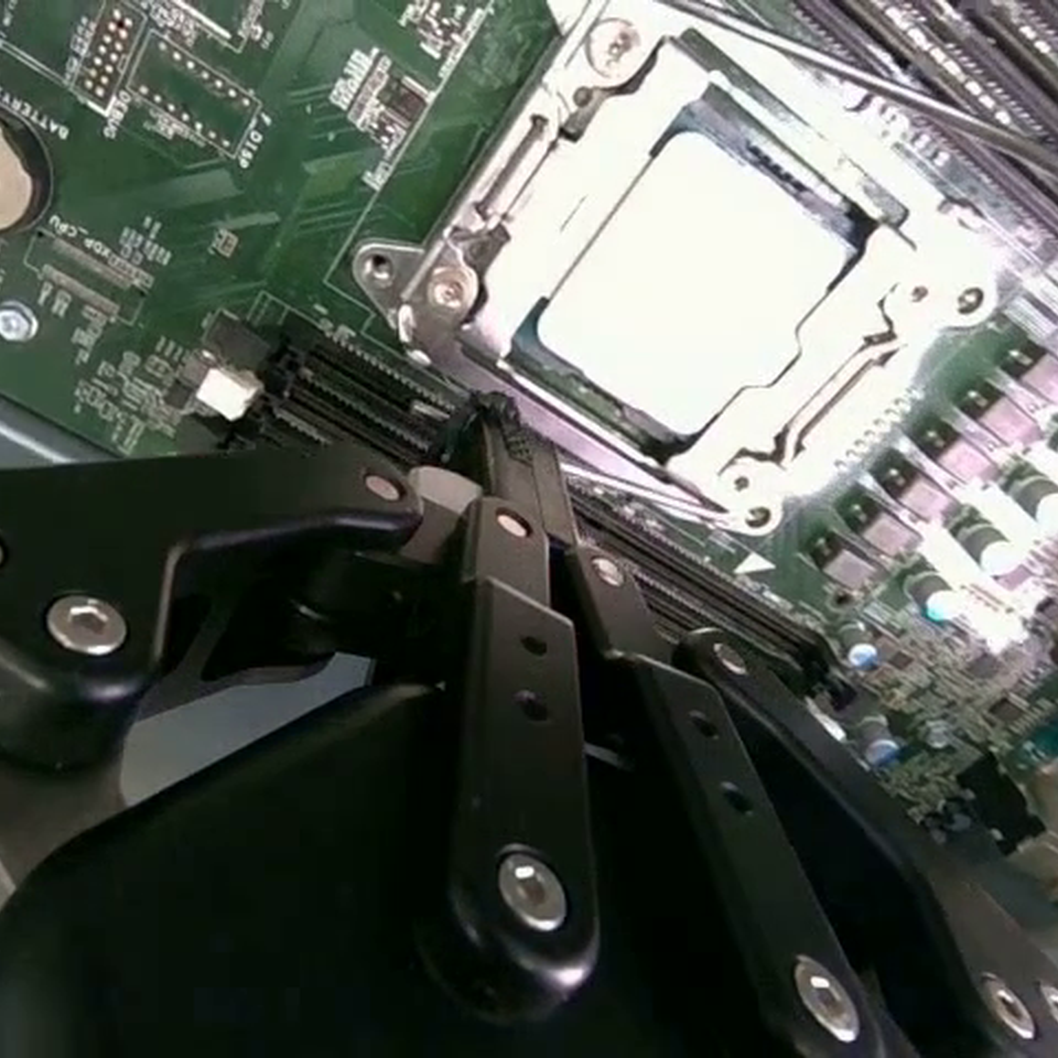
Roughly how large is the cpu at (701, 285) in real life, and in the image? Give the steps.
Physical size ~ 4.5 cm
Edges: (617, 401), (777, 184)
Size in the image = sqrt((777 - 617)**2 + (401 - 184)**2) = 270 px
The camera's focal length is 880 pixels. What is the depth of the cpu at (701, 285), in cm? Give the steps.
Depth = focal length * physical size / size in the image = 880 * 4.5 / 270 = 14.7 cm
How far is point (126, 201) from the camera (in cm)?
15.5
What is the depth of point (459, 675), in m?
0.088
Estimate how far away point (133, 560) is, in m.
0.083
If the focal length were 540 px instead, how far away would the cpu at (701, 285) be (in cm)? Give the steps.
Depth = focal length * physical size / size in the image = 540 * 4.5 / 270 = 9.0 cm
